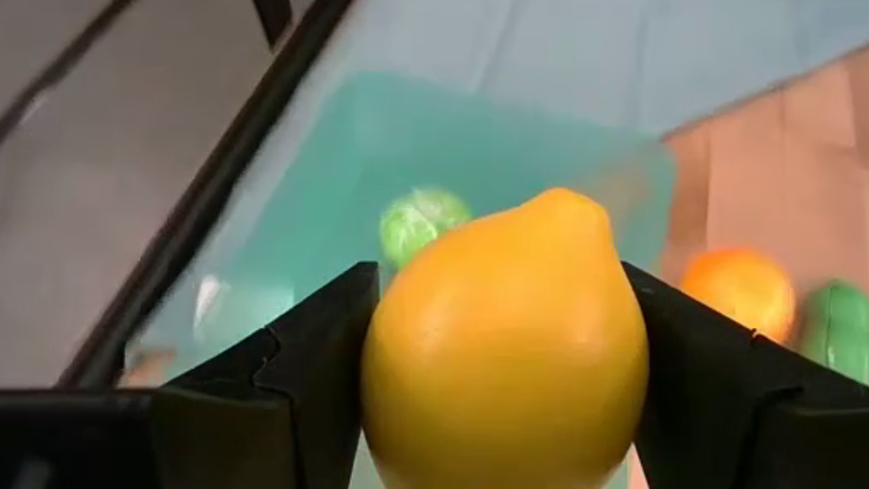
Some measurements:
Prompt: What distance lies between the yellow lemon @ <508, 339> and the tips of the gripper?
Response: Roughly 4.2 cm.

